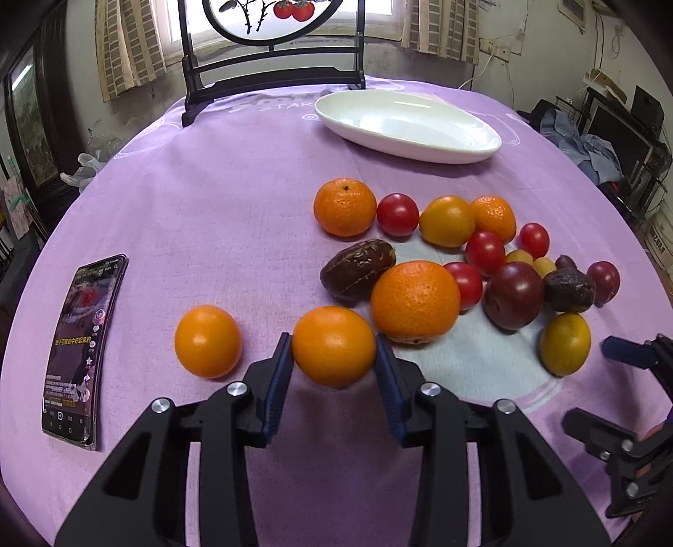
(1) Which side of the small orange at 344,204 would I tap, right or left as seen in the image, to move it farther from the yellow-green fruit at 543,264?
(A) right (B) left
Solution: (A) right
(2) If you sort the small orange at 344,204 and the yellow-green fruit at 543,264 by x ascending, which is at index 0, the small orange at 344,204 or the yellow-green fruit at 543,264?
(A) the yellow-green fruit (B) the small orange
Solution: (B) the small orange
